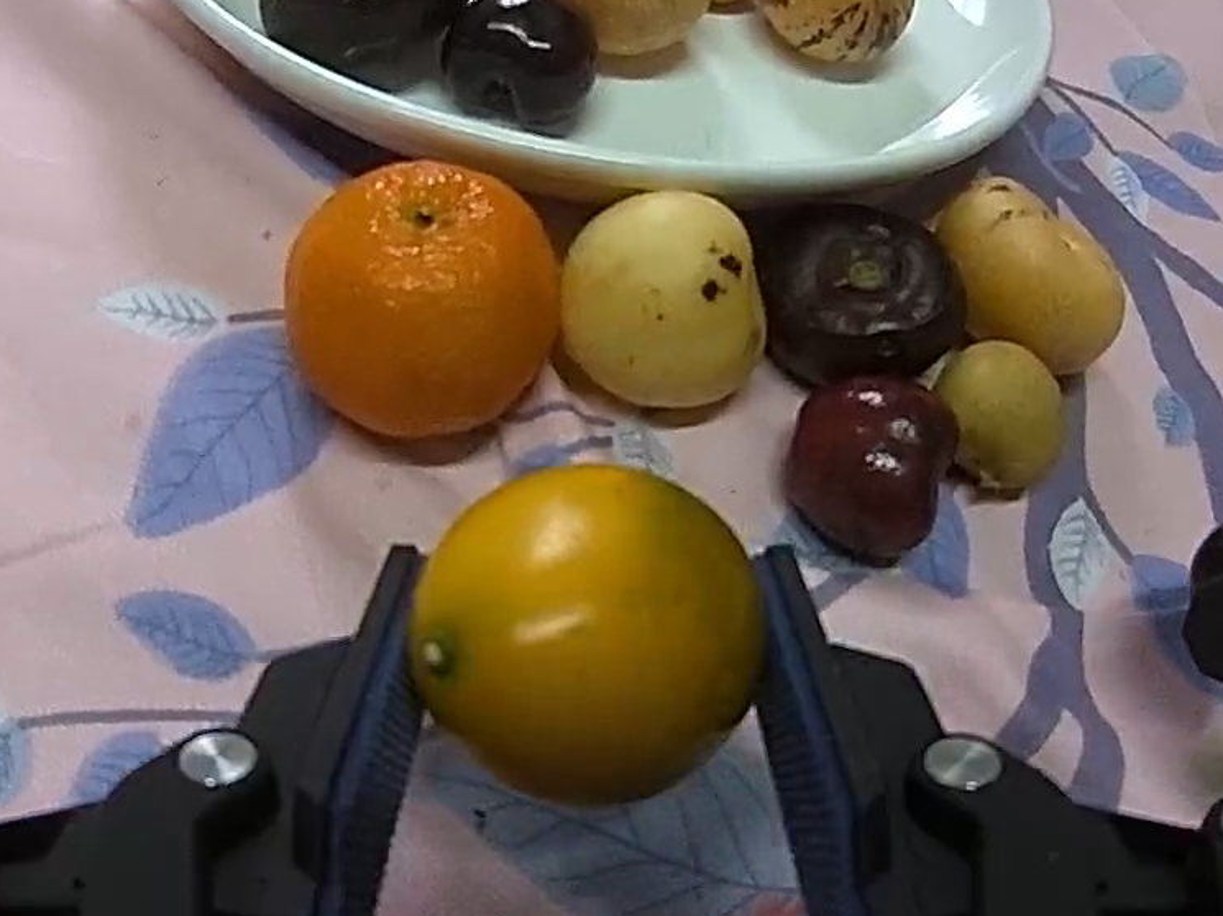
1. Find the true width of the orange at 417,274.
4.4 cm
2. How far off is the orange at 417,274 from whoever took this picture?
15.2 cm
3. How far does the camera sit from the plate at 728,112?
23.8 cm
